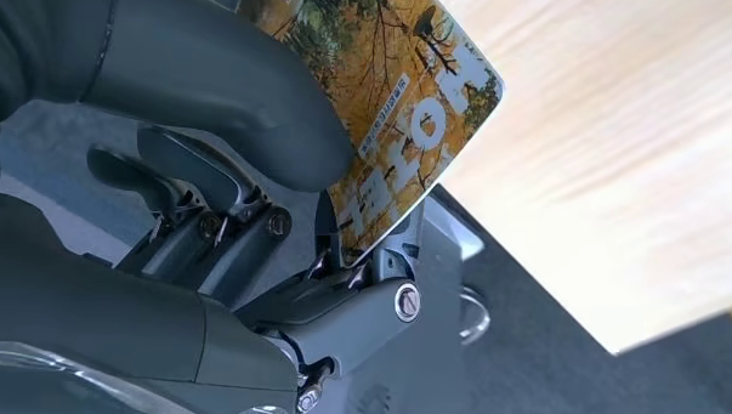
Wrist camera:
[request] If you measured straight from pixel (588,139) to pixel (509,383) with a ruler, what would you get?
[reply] ~78 inches
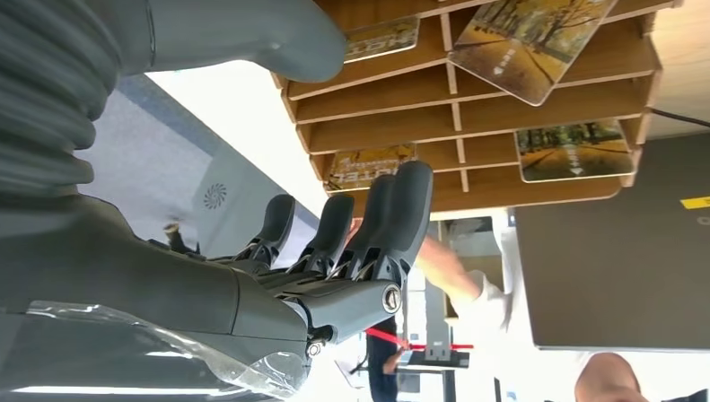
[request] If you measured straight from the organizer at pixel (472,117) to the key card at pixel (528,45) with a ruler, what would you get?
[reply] ~2 inches
